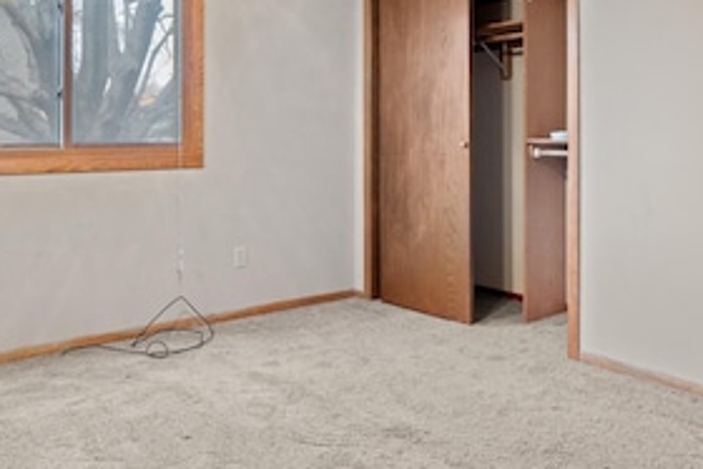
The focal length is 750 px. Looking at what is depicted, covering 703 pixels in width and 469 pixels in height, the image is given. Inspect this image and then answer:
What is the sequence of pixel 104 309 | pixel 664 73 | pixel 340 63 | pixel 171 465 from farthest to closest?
pixel 340 63 > pixel 104 309 > pixel 664 73 > pixel 171 465

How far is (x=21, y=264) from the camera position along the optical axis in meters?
3.58

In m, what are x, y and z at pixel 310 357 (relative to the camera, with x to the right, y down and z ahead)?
(-0.19, 0.55, 3.62)

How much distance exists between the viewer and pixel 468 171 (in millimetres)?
4178

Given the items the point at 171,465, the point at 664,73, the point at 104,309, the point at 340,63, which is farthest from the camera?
the point at 340,63

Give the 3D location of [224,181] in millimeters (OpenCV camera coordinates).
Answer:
(-699, -307, 4195)

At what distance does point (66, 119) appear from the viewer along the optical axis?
12.1 feet

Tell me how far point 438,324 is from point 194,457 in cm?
193

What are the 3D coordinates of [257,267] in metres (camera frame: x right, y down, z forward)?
(-0.53, 0.17, 4.40)

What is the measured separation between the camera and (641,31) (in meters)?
3.10

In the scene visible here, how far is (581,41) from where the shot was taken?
10.9ft

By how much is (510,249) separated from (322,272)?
3.94 feet

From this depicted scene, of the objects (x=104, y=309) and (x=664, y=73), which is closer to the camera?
(x=664, y=73)

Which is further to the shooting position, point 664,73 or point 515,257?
point 515,257

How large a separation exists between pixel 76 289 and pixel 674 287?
273 cm

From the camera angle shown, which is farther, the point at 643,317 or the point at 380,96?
the point at 380,96

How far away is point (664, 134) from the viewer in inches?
121

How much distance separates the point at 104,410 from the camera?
2.98 m

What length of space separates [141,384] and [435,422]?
125 cm

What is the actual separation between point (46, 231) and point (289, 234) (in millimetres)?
1392

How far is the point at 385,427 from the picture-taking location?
278 centimetres

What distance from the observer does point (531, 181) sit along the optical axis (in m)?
4.27

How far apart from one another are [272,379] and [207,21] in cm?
195
